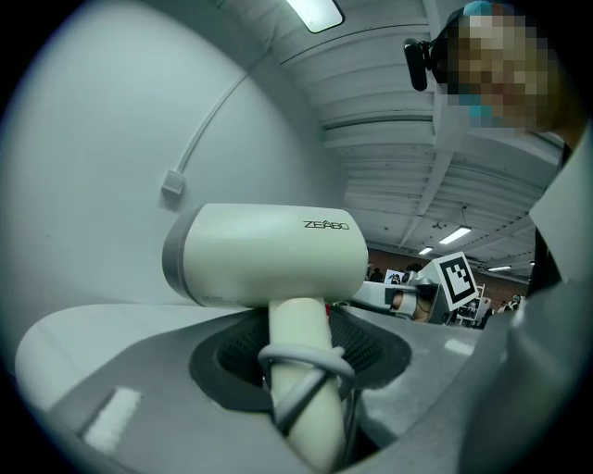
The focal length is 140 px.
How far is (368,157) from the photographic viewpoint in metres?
1.518

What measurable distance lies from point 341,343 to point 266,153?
39.36 inches

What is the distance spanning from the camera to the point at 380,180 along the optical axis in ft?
6.027

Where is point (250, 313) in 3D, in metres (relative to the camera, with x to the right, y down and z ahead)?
(-0.029, 0.047, 0.078)

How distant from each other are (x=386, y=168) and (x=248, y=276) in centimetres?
213.4

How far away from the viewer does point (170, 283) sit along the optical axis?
2.81 inches

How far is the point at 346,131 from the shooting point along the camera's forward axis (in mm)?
1179

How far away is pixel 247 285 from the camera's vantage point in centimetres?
7.1

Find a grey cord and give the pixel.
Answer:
(308, 360)

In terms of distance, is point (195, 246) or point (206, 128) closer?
point (195, 246)

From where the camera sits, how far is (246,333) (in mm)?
62

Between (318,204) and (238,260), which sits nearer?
(238,260)

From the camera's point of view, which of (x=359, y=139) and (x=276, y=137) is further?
(x=359, y=139)

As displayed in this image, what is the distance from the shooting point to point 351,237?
3.26 inches

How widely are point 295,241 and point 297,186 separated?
3.781ft

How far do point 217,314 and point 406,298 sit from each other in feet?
2.668

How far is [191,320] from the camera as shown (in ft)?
1.604

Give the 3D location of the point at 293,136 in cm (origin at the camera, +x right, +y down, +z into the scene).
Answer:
(-3.2, -80.7, 97.3)
